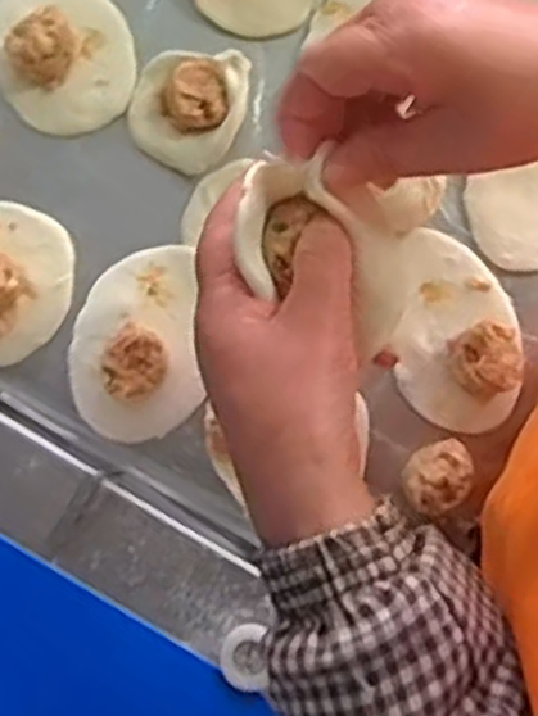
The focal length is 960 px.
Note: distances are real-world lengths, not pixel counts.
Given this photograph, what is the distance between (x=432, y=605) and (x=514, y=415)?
25.4 cm

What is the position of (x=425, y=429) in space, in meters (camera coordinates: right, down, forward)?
(0.090, 0.040, 0.559)

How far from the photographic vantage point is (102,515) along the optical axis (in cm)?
53.3

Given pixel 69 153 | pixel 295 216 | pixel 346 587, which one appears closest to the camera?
pixel 346 587

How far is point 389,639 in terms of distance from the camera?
0.32 meters

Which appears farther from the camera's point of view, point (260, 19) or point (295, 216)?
point (260, 19)

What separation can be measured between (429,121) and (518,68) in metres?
0.04

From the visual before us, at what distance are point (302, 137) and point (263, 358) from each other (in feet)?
0.28

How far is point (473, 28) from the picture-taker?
322 mm

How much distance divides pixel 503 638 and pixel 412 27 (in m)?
0.21

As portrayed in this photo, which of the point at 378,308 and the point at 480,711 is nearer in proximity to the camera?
the point at 480,711

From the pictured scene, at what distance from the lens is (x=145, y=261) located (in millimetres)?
574

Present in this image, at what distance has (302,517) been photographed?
0.33m

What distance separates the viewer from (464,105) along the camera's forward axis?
12.88 inches

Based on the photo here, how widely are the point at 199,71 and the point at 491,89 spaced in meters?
0.27

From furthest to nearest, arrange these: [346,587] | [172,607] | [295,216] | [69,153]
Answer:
1. [69,153]
2. [172,607]
3. [295,216]
4. [346,587]

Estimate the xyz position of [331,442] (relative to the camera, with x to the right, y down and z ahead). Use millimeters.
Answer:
(22, 28, 336)

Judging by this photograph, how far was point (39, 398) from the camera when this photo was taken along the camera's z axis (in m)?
0.57

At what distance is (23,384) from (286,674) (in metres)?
0.30

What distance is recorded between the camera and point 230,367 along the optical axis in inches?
13.81

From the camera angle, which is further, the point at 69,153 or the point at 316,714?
the point at 69,153

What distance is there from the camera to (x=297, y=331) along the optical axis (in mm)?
346

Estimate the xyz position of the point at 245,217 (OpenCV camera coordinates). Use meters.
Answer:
(-0.009, -0.052, 0.355)
